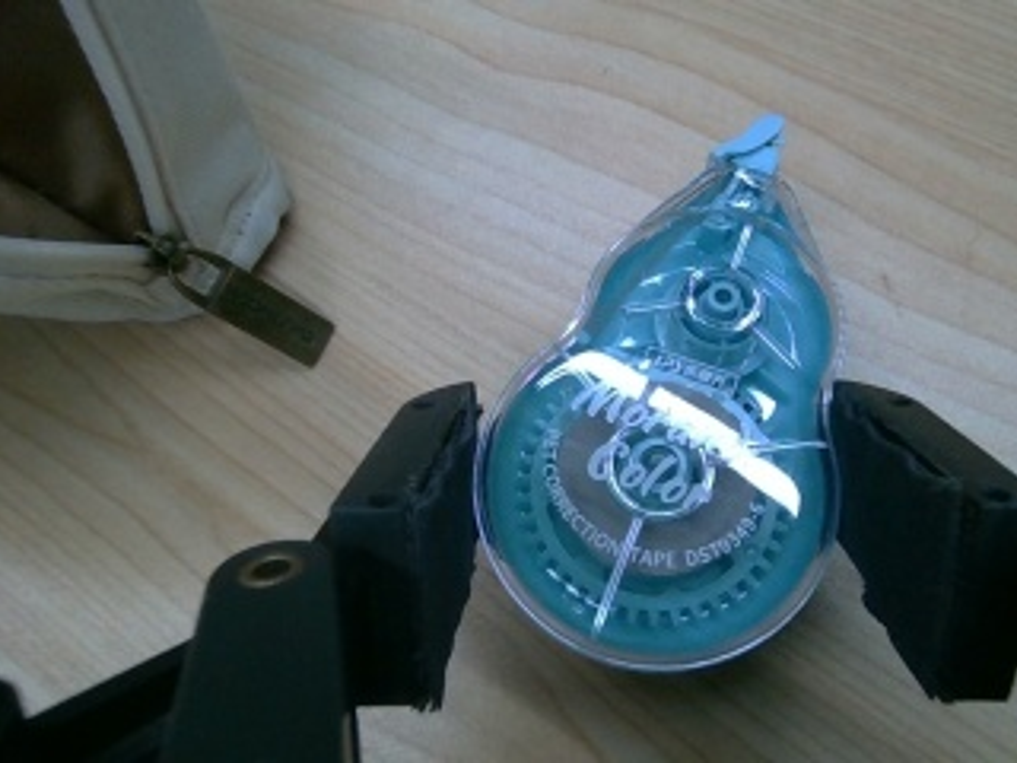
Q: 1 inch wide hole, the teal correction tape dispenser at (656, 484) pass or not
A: nope
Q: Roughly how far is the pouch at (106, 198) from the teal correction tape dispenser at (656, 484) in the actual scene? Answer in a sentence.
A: The pouch at (106, 198) and the teal correction tape dispenser at (656, 484) are 4 inches apart.
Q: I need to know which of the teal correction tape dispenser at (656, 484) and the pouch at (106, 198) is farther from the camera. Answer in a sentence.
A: Of the teal correction tape dispenser at (656, 484) and the pouch at (106, 198), the one with the larger depth is the pouch.
